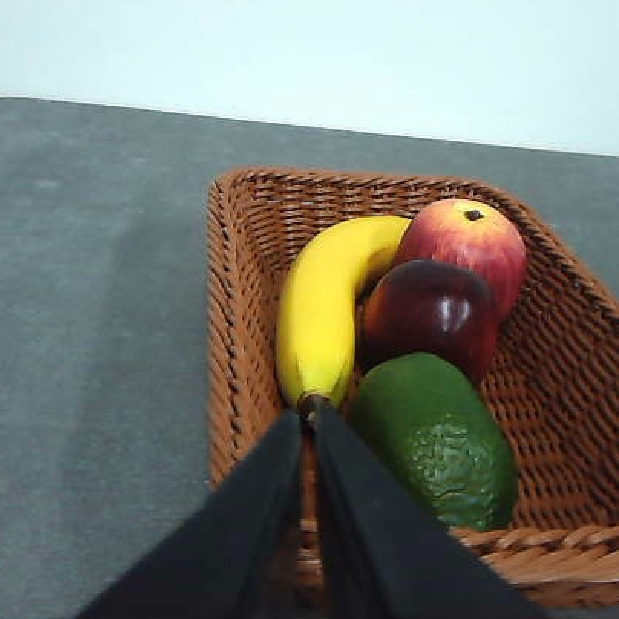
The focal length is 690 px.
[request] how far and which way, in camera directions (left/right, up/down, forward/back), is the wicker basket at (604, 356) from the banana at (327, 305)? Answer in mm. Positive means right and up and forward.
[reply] [+127, -23, -7]
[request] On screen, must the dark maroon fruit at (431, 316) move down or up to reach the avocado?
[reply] down
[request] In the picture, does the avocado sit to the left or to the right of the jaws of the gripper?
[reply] right
